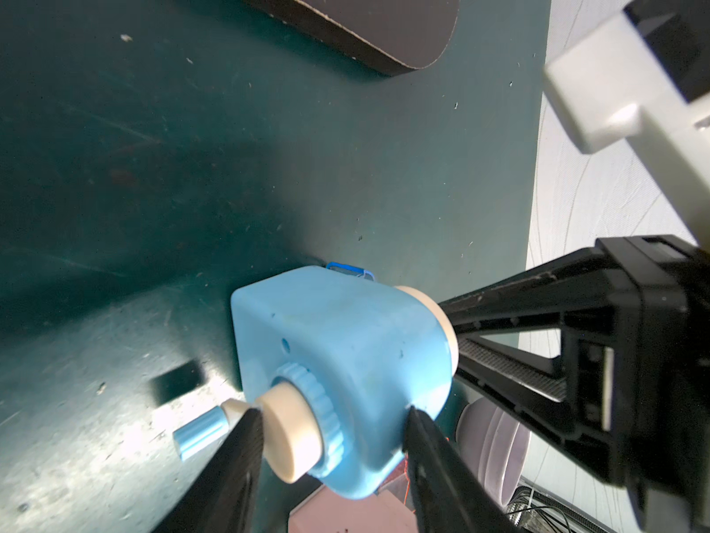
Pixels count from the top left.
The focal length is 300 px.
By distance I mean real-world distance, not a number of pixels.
* **the spot at [107, 379] → the spot at [475, 121] length:** 31 centimeters
* **the spot at [350, 388] → the spot at [0, 242] length:** 10 centimeters
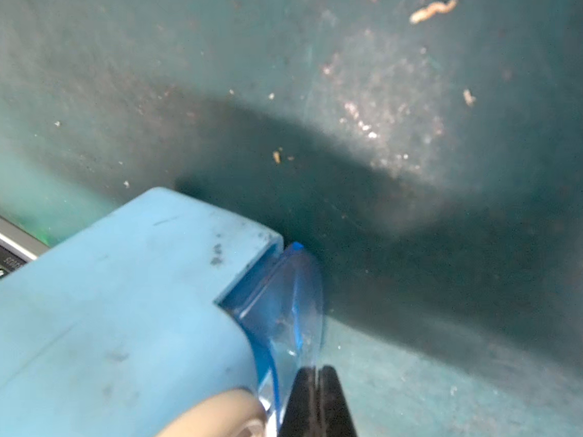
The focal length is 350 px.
* **the spot at [45, 385] → the spot at [233, 244] length:** 5 centimeters
* **the spot at [205, 14] → the spot at [440, 95] length:** 6 centimeters
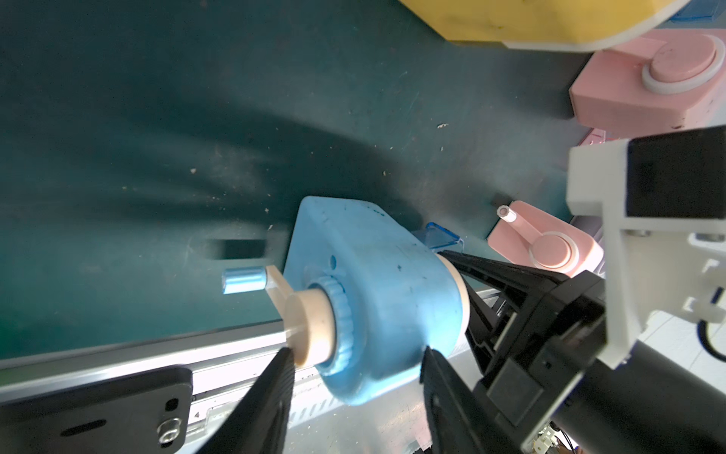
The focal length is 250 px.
* **the spot at [625, 302] → the spot at [206, 191] length:** 18 centimeters
* **the spot at [474, 221] → the spot at [180, 67] length:** 23 centimeters
